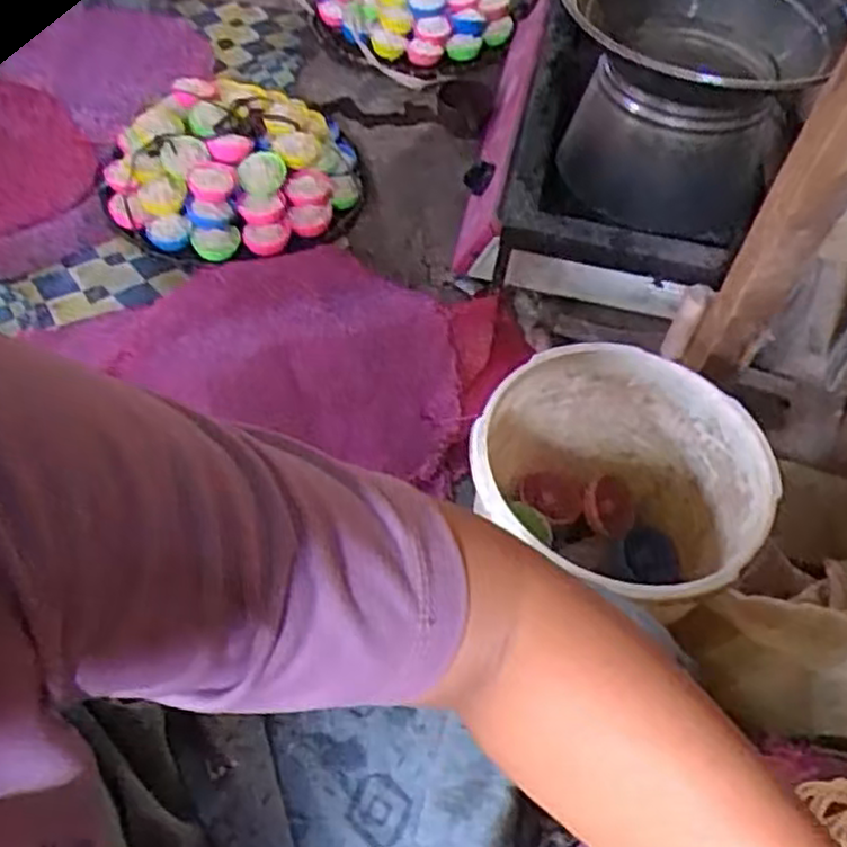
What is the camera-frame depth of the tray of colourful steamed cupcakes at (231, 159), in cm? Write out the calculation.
Opposite edges: (101, 174), (362, 174)
Physical size parallel to the image plane: about 34.9 cm
Size in pixels = 362 - 101 = 261 px
Focal length: about 860 px
Depth = focal length * physical size / size in pixels = 860 * 34.9 / 261 = 115.0 cm
